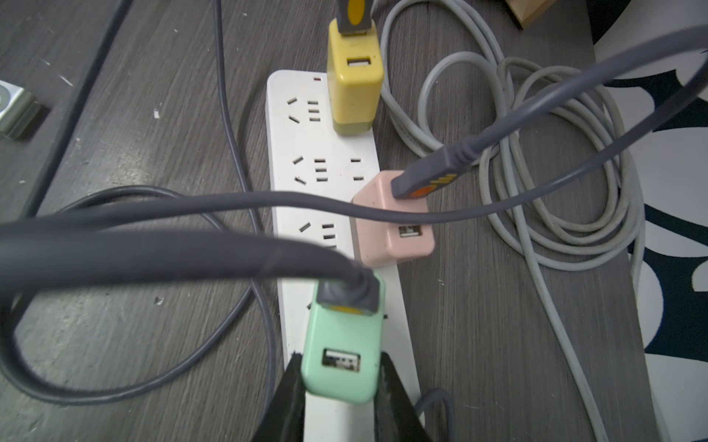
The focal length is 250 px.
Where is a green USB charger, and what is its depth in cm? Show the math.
Pixel: (343, 339)
Endpoints: (307, 329), (381, 340)
Apparent span = sqrt((381 - 307)^2 + (340 - 329)^2) = 75 px
Actual span ≈ 2.4 cm
Depth = focal length * actual span / apparent span = 250 * 2.4 / 75 = 8.0 cm
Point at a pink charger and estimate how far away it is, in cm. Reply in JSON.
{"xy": [387, 243], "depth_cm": 11.0}
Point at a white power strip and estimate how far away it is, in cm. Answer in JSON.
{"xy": [323, 163], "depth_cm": 16.1}
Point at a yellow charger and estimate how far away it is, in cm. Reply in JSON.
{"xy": [355, 66], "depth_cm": 12.4}
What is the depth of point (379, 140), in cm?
21.2
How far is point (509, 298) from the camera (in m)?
0.205
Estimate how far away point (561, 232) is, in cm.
22.0
